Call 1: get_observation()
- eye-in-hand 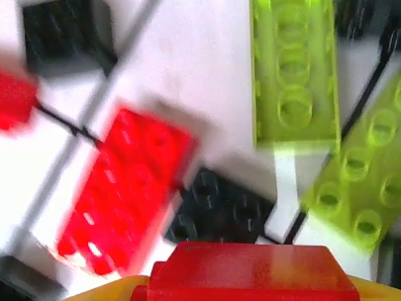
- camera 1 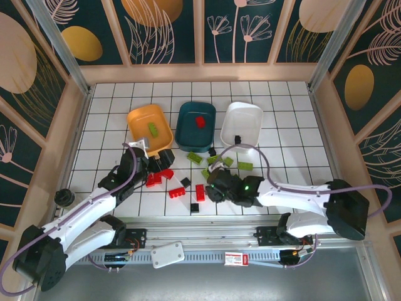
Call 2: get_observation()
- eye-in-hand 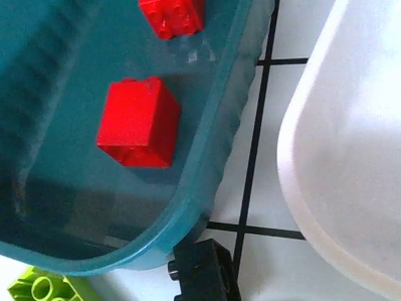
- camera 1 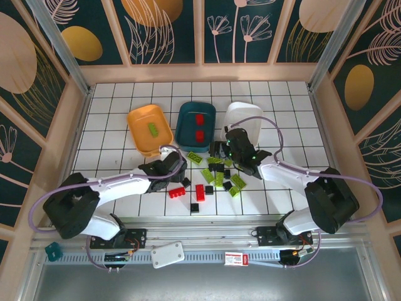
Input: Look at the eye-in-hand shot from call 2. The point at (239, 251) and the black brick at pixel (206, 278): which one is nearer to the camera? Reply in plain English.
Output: The black brick at pixel (206, 278).
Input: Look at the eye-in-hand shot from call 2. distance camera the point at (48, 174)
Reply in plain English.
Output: It's roughly 25.3 centimeters from the lens.
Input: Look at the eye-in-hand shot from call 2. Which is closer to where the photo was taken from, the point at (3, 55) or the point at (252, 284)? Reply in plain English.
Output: The point at (252, 284) sits closer.
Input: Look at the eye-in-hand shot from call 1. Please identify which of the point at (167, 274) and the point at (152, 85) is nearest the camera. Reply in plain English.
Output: The point at (167, 274) is nearer the lens.
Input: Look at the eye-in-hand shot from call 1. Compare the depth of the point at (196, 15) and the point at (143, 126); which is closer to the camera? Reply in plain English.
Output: The nearer one is the point at (143, 126).
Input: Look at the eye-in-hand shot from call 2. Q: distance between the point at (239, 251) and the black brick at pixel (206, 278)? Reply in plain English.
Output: Looks like 3.7 centimeters.
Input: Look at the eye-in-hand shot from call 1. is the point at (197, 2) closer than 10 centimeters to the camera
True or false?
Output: False.
